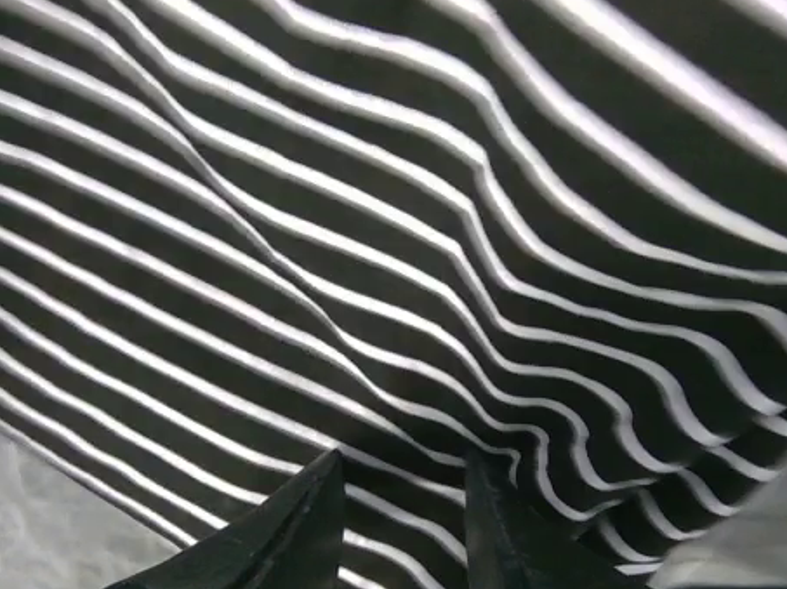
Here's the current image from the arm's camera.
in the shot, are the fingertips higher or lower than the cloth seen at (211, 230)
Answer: lower
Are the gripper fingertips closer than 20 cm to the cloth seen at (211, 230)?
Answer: yep
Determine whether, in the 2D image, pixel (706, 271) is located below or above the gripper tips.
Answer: above
